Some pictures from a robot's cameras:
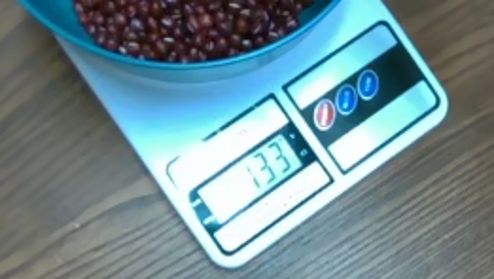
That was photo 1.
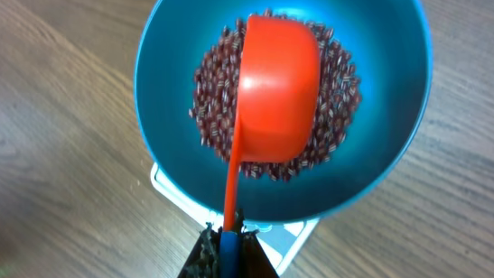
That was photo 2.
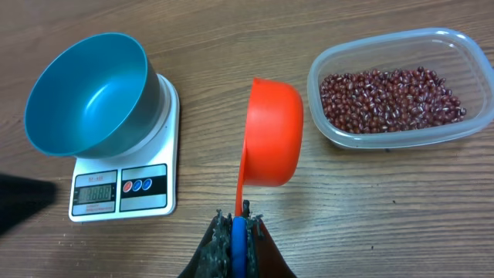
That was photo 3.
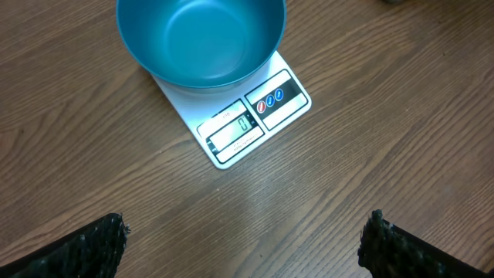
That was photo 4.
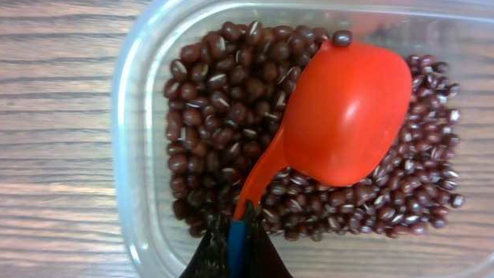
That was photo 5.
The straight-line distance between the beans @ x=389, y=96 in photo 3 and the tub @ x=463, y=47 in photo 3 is 78 millimetres.
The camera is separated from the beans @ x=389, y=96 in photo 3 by 260 millimetres.
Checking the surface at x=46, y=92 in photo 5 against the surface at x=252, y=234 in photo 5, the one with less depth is the surface at x=252, y=234 in photo 5.
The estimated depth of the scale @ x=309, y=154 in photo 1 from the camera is 317 millimetres.
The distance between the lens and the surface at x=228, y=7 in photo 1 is 293 millimetres.
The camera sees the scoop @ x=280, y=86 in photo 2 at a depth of 110 millimetres.
